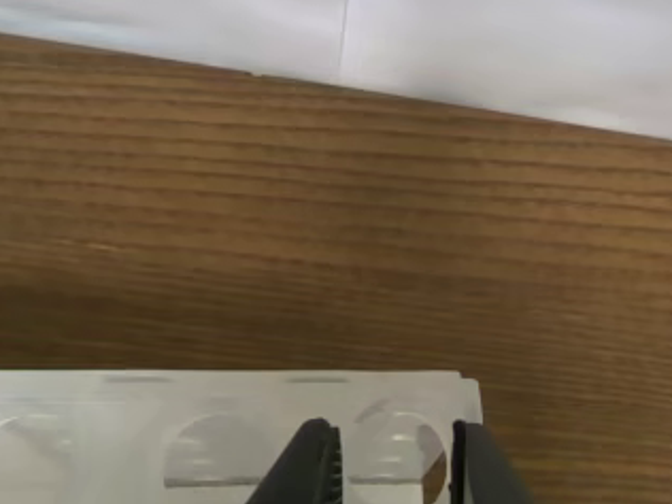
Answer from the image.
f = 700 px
Input: Distance of the surface at column 381, row 437 from camera < 0.25 m? Return a boolean.
Output: true
Input: Depth of the surface at column 217, row 490 from the viewer? [metres]
Output: 0.124
Input: Which is further into the scene, the surface at column 122, row 13 or the surface at column 519, row 324?
Output: surface at column 122, row 13
Input: What's the camera's distance to the surface at column 479, row 220? [metres]
Output: 0.249
Input: what is distance of the surface at column 256, row 98 to the camera
[metres]
Output: 0.271
Input: What depth does the camera see the surface at column 473, row 232 at? [metres]
Output: 0.246
